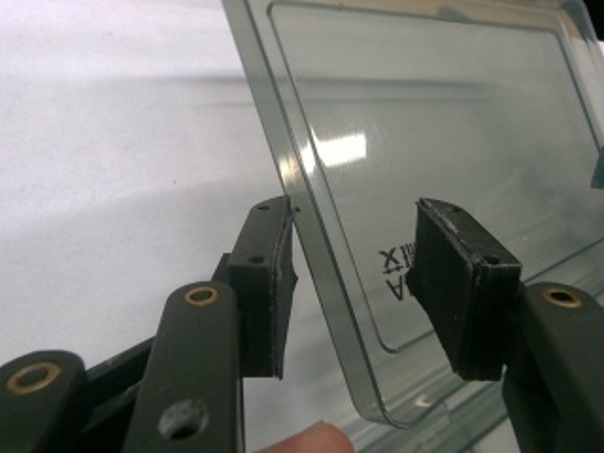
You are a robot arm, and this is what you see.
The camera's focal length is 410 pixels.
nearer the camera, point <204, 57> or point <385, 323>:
point <385, 323>
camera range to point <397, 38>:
9 inches
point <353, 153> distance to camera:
7 inches
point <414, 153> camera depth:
7 inches
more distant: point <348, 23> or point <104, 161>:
point <348, 23>
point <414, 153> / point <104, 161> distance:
5 inches
